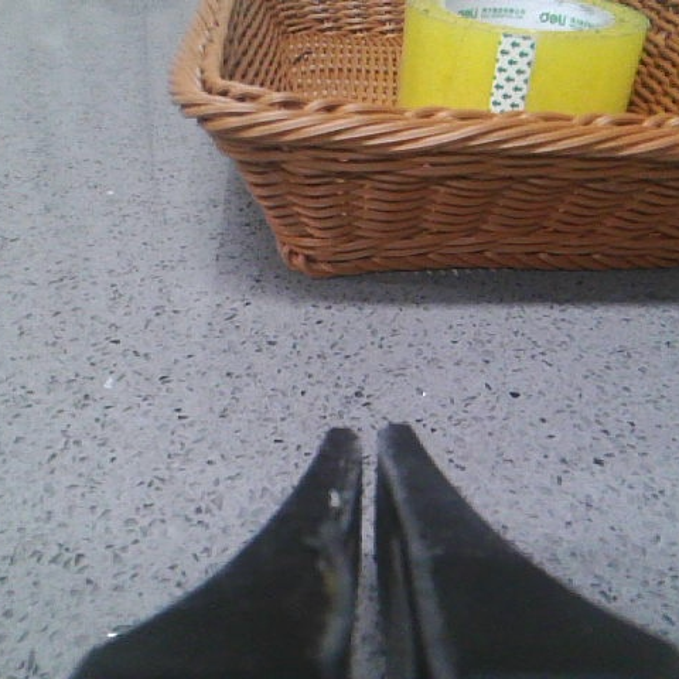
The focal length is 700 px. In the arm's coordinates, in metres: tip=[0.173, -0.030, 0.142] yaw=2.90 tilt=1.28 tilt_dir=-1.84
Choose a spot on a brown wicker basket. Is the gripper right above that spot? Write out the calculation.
Brown wicker basket: pixel (368, 184)
Going straight down, the gripper lands at: (343, 635)
Gap right in the picture ≈ 0.001 m
Gap up in the picture ≈ 0.112 m
Picture right, in the arm's axes = (cos(yaw), sin(yaw)) = (cos(2.90), sin(2.90)) = (-0.971, 0.239)
Picture up, in the arm's axes = (-sin(yaw), cos(yaw)) = (-0.239, -0.971)
Move = gap right × picture right + gap up × picture up = 0.001 × (-0.971, 0.239) + 0.112 × (-0.239, -0.971) = (-0.028, -0.109) m
Target = tip + move = (0.173, -0.030) + (-0.028, -0.109) = (0.145, -0.139) m
Distance to move = √((-0.028)² + (-0.109)²) = 0.113 m
Lined up (within 0.02 m)? 0.113 ≥ 0.02, so no
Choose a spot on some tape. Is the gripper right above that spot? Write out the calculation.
Tape: pixel (505, 55)
Going straight down, the gripper lands at: (343, 635)
Gap right in the picture ≈ 0.057 m
Gap up in the picture ≈ 0.219 m
Picture right, in the arm's axes = (cos(yaw), sin(yaw)) = (cos(2.90), sin(2.90)) = (-0.971, 0.239)
Picture up, in the arm's axes = (-sin(yaw), cos(yaw)) = (-0.239, -0.971)
Move = gap right × picture right + gap up × picture up = 0.057 × (-0.971, 0.239) + 0.219 × (-0.239, -0.971) = (-0.108, -0.199) m
Target = tip + move = (0.173, -0.030) + (-0.108, -0.199) = (0.065, -0.229) m
Distance to move = √((-0.108)² + (-0.199)²) = 0.226 m
Lined up (within 0.02 m)? 0.226 ≥ 0.02, so no
